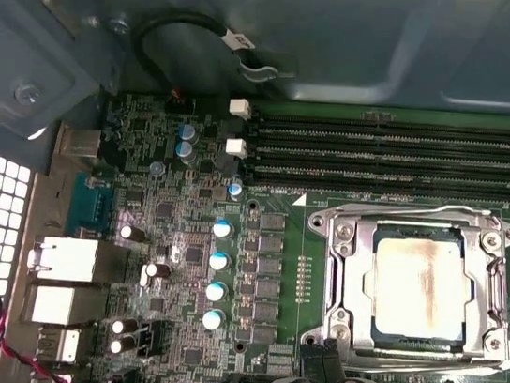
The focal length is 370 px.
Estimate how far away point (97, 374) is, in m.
0.166
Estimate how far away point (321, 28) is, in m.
0.145
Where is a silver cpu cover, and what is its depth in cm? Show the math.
Location: (415, 296)
Edges: (325, 286), (506, 291)
Span in pixels = √((506 - 325)² + (291 - 286)²) = 181 px
Actual span ≈ 8.3 cm
Distance = focal length · actual span / span in pixels = 370 · 8.3 / 181 = 17.0 cm
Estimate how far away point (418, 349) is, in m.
0.165
